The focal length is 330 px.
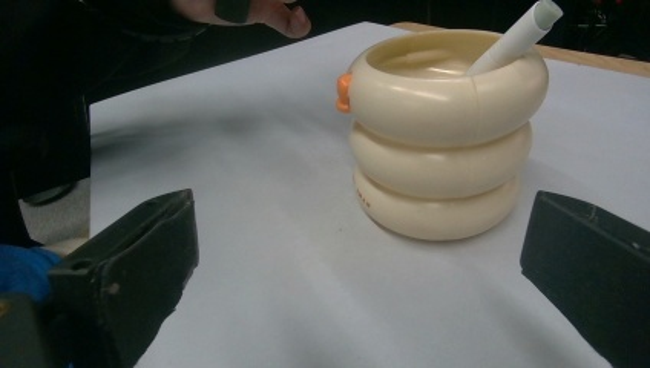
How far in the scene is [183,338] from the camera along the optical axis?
0.572 feet

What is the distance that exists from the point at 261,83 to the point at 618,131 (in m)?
0.387

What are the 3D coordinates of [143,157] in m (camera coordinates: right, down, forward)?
(-0.184, -0.027, 0.338)

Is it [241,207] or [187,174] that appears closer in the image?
[241,207]

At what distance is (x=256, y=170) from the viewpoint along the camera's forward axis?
0.947ft

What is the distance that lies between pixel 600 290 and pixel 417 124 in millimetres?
101

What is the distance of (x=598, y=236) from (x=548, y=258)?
1.3 centimetres

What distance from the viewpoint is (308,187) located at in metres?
0.261

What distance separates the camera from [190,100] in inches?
17.54

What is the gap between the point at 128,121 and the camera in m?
0.420

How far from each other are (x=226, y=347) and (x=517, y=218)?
0.185 m

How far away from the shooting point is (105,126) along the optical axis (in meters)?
0.420

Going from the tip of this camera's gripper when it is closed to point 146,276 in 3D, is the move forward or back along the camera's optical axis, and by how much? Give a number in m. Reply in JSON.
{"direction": "back", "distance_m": 0.044}

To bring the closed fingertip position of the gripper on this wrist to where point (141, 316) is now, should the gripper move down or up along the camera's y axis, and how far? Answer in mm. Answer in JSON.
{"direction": "down", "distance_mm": 20}

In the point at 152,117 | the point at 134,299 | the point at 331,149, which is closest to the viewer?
the point at 134,299

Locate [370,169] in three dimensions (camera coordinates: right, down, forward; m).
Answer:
(0.026, -0.008, 0.190)

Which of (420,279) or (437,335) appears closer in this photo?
(437,335)

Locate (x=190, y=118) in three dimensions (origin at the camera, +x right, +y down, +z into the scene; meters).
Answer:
(-0.159, -0.077, 0.397)

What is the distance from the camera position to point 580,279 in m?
0.069

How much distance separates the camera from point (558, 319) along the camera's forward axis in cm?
15.6

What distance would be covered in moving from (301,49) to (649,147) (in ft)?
1.524

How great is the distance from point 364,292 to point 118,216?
207mm

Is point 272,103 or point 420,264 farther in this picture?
point 272,103

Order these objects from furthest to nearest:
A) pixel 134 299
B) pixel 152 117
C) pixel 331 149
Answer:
pixel 152 117
pixel 331 149
pixel 134 299

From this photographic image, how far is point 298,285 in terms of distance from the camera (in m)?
0.191

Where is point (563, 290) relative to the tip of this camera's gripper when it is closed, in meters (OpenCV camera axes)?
(0.044, 0.017, -0.040)

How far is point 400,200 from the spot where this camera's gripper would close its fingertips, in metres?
0.083
